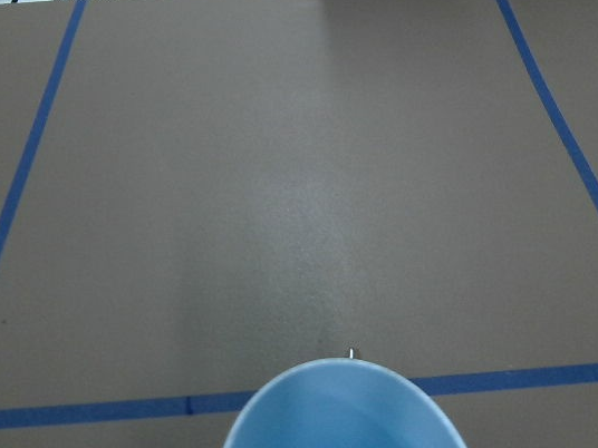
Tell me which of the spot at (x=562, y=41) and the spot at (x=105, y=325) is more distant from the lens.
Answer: the spot at (x=562, y=41)
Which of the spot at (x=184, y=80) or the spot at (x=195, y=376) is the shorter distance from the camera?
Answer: the spot at (x=195, y=376)
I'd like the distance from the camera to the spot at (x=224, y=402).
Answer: 27.1 centimetres
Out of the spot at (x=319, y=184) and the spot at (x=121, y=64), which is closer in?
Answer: the spot at (x=319, y=184)
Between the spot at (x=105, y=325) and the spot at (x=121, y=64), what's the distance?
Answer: 23.9 centimetres
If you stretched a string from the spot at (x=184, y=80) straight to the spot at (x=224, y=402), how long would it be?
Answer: 26.2 centimetres
